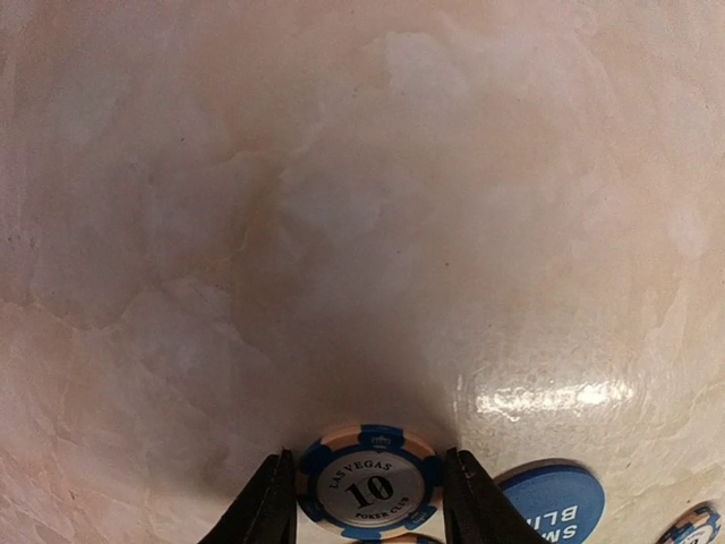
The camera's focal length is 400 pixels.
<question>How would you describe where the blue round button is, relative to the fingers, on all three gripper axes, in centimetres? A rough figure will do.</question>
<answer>6cm right, 1cm down, 1cm back</answer>
